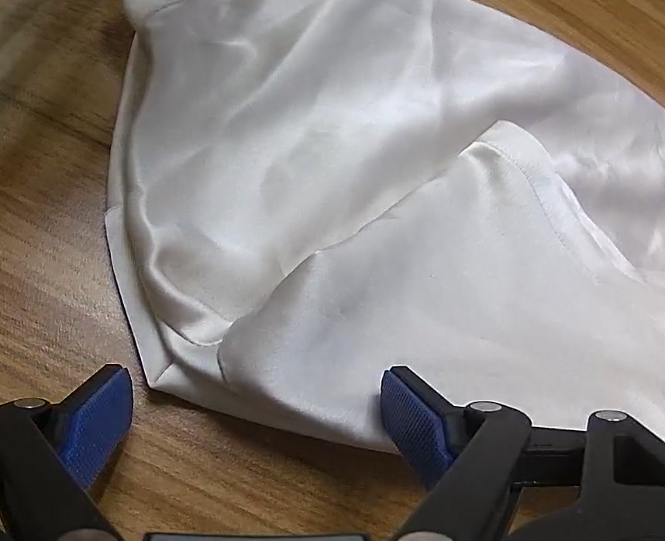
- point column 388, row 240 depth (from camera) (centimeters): 18
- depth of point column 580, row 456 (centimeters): 9
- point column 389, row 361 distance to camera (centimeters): 16
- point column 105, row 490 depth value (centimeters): 15
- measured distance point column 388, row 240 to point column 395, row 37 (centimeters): 10
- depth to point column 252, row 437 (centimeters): 16
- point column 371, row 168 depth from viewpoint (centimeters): 20
